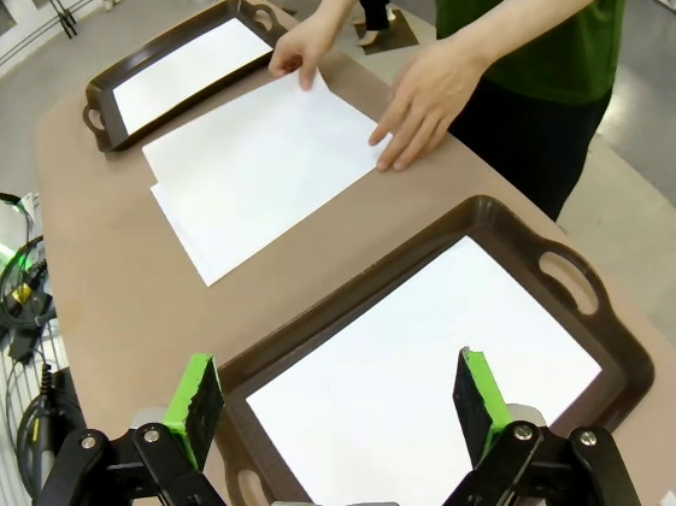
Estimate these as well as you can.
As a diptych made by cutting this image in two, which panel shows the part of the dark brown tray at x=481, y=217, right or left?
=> Right.
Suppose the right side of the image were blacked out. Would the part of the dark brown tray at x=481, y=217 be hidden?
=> Yes.
